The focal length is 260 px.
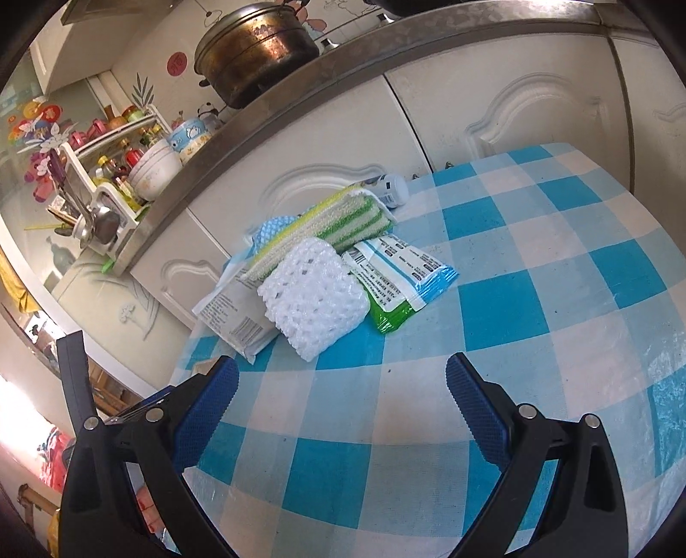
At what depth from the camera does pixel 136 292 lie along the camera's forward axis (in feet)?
2.22

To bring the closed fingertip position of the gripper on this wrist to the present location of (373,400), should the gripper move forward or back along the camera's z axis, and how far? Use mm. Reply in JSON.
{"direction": "forward", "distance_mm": 28}

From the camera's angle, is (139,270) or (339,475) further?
(139,270)

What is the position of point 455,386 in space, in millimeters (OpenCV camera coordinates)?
(47, 43, 99)

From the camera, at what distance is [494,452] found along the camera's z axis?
6.0cm

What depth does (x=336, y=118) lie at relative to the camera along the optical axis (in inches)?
12.01

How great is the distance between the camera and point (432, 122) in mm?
291

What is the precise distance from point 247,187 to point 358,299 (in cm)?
32.9

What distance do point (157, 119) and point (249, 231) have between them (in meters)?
0.68

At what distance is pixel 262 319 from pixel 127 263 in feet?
2.00

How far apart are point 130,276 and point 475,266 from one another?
93.7cm

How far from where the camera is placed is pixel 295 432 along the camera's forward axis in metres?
0.17

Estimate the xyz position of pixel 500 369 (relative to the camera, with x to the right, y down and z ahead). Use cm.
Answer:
(9.0, 4.9, 12.8)

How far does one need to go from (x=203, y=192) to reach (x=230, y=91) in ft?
0.80

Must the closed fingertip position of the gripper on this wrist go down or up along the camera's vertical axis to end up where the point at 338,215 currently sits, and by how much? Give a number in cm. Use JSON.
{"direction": "up", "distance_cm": 8.6}

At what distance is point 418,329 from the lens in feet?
0.58

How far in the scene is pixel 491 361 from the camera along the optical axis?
13.4 centimetres

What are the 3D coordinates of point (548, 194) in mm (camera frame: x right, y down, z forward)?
(200, -88, 191)

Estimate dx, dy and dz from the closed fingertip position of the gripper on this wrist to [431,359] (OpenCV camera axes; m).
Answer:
(0.054, 0.011, 0.028)

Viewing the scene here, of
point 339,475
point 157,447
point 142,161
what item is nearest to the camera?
point 157,447

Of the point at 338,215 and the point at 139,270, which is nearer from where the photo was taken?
the point at 338,215

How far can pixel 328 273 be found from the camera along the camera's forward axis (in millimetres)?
165

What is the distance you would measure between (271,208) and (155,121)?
699 mm

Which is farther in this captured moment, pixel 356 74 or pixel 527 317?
pixel 356 74

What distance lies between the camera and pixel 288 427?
17.1 centimetres

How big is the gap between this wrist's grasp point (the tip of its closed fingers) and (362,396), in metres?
0.05

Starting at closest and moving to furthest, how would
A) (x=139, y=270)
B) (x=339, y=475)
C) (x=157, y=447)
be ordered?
(x=157, y=447), (x=339, y=475), (x=139, y=270)
